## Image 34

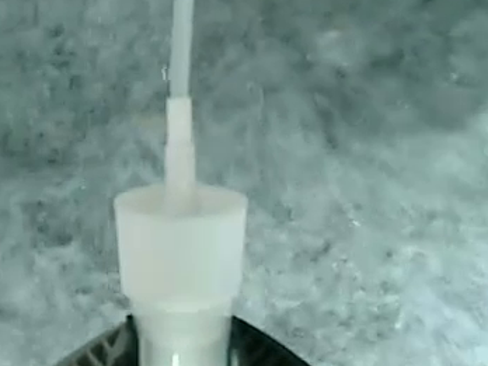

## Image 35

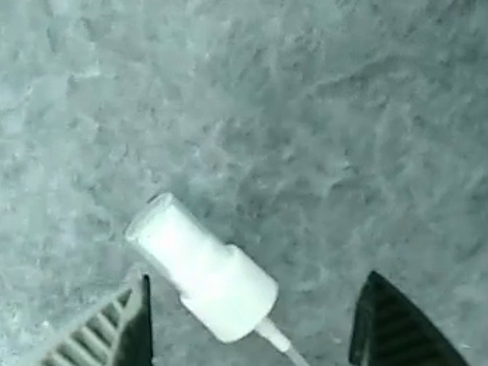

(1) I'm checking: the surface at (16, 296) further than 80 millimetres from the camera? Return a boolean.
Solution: true
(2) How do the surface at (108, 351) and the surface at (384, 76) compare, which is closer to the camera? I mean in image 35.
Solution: surface at (108, 351)
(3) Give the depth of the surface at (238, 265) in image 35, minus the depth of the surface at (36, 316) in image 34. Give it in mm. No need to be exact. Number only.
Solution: -42
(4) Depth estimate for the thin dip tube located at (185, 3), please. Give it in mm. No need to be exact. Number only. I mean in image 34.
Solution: 156
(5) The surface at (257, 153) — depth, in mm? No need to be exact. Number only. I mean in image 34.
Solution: 170
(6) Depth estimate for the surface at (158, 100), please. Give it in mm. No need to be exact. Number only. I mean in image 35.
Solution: 176
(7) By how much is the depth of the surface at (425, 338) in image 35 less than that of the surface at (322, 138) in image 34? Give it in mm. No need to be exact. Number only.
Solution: 57
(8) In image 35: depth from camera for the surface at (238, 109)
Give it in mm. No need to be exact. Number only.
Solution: 179
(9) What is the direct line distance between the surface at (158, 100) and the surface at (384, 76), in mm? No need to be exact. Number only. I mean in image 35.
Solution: 64
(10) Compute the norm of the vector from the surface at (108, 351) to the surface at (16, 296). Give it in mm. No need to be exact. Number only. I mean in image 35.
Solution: 89
